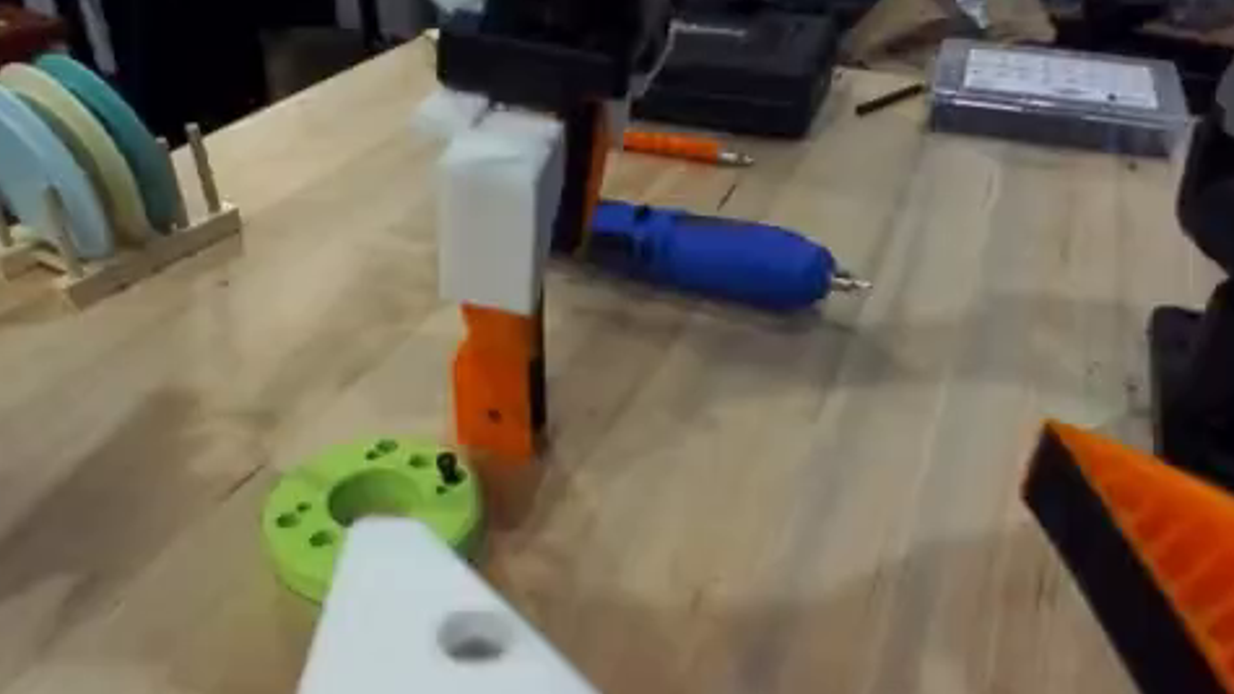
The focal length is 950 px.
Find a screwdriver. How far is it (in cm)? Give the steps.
Position in the image: (733, 261)
Edges: (718, 297), (734, 223)
Apparent span = √((734 - 718)² + (297 - 223)²) = 76 px
True span ≈ 4.3 cm
Depth = focal length · true span / apparent span = 950 · 4.3 / 76 = 53.8 cm
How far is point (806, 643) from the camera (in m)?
0.358
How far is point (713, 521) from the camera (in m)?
0.412
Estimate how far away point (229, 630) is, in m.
0.361
